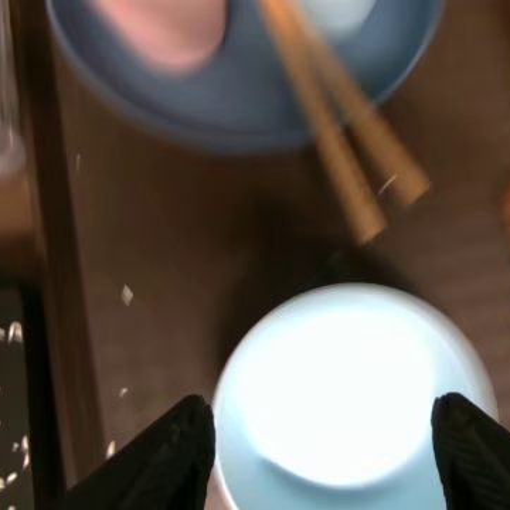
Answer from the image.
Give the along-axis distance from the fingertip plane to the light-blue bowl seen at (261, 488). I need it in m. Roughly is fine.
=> 0.07 metres
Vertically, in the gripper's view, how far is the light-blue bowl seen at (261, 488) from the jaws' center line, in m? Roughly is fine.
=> 0.12 metres down
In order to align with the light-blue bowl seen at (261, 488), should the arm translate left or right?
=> Left
